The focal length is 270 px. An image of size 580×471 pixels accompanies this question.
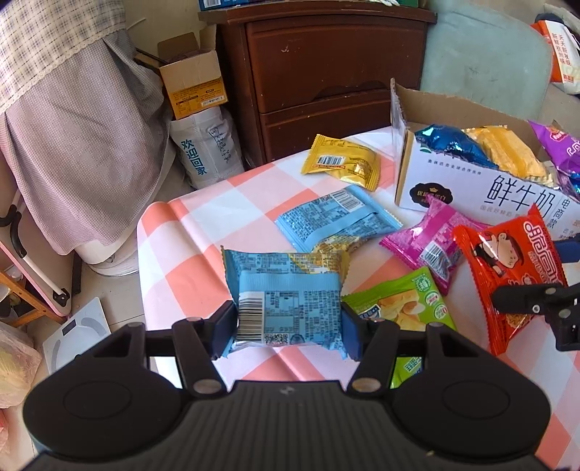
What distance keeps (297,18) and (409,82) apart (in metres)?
0.348

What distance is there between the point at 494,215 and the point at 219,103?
57.6 cm

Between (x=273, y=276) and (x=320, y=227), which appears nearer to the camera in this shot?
(x=273, y=276)

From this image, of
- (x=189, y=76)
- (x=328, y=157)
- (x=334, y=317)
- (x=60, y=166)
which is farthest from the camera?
(x=189, y=76)

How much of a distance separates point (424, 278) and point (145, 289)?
0.754ft

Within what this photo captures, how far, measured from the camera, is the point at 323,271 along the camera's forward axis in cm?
14.3

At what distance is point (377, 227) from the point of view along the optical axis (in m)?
0.216

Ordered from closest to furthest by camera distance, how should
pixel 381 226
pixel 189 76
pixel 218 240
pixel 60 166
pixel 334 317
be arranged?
1. pixel 334 317
2. pixel 381 226
3. pixel 218 240
4. pixel 60 166
5. pixel 189 76

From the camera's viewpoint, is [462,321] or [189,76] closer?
[462,321]

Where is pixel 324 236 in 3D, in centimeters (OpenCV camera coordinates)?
(3.0, -0.6, 21.1)

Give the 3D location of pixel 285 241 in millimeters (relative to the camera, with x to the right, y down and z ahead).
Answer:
(-1, -2, 231)

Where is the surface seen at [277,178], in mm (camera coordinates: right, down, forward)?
(-10, -70, 285)

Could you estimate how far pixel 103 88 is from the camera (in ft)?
1.090

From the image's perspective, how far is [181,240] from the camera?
0.780ft

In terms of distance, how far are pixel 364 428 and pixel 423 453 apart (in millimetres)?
15

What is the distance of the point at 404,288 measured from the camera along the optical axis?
175 millimetres

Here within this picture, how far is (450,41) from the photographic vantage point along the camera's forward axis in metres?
0.395

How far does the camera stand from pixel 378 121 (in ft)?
1.948

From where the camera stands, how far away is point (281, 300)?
0.447 feet

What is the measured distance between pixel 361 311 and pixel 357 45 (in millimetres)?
514

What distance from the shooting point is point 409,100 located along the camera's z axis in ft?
1.036

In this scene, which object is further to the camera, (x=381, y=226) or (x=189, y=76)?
(x=189, y=76)

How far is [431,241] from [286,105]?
41.7 cm
